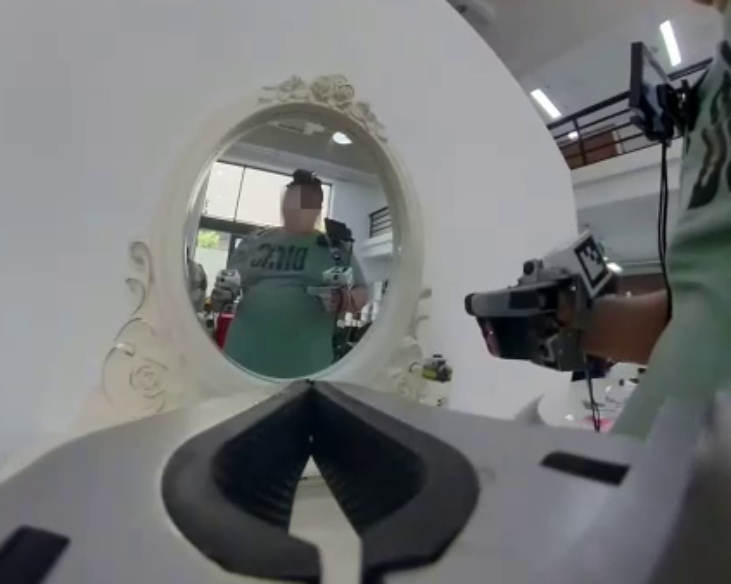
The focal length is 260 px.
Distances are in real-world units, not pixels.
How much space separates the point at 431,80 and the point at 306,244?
0.67 meters

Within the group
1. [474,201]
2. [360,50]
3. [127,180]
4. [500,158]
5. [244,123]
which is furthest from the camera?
[500,158]

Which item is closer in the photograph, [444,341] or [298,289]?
[298,289]

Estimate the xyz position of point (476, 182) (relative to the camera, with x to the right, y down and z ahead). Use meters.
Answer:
(0.350, -0.324, 0.753)

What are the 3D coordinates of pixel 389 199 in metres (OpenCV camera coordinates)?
(0.061, -0.214, 0.592)

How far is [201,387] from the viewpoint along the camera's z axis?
0.39 meters

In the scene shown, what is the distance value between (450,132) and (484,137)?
21.0cm

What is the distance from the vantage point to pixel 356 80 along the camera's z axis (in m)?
0.52

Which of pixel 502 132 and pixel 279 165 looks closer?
pixel 279 165

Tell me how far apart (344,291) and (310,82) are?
469 mm

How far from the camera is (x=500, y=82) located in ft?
3.21

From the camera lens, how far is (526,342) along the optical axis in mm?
314

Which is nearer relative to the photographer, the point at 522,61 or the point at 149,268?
the point at 149,268

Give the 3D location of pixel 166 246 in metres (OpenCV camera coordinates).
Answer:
(-0.324, -0.068, 0.345)

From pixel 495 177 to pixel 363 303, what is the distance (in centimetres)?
65.8

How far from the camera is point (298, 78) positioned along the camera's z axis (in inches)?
17.10

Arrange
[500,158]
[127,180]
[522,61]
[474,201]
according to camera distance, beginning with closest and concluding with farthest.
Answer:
[127,180], [474,201], [500,158], [522,61]

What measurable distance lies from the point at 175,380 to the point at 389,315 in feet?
1.45

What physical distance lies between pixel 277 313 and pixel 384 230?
0.991 ft

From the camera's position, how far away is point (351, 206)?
55.4cm

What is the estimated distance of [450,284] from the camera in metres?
0.68

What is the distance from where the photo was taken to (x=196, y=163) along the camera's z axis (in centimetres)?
35.6

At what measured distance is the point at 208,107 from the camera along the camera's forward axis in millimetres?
358
